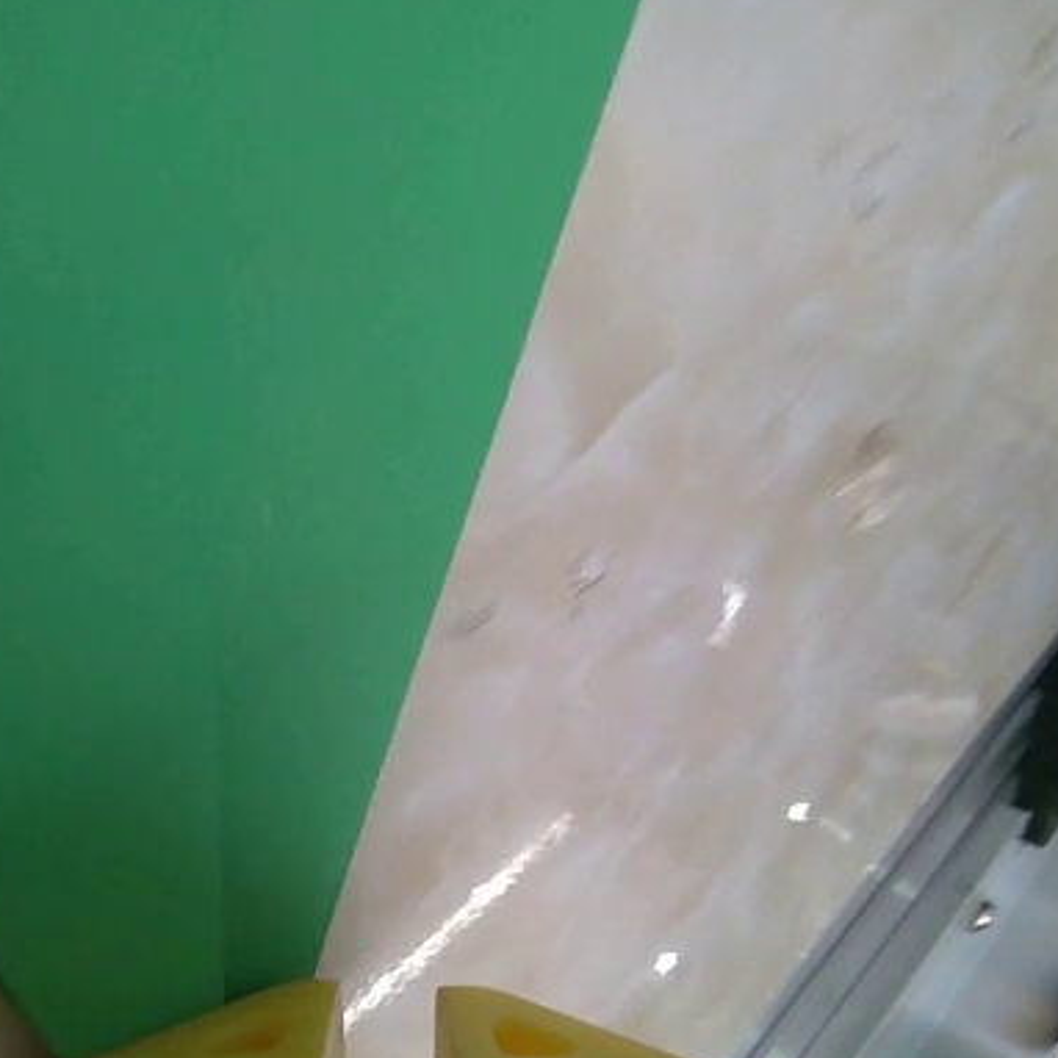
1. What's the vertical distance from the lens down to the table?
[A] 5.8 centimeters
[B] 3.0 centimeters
[A]
